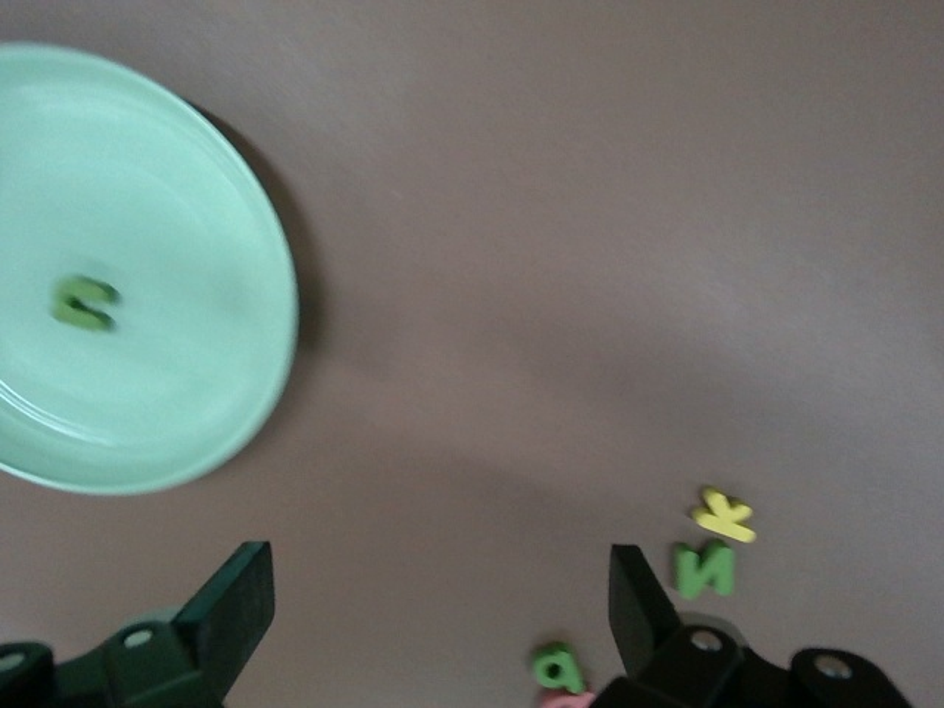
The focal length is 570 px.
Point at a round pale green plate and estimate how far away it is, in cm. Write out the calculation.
Pixel: (126, 192)
Edge pixels: (148, 80), (148, 490)
Size in pixels = 490 - 80 = 410 px
Real size ≈ 18.7 cm
Depth = focal length × real size / size in pixels = 570 × 18.7 / 410 = 26.0 cm
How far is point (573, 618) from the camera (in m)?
0.337
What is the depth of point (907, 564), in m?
0.332
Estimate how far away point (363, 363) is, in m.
0.292
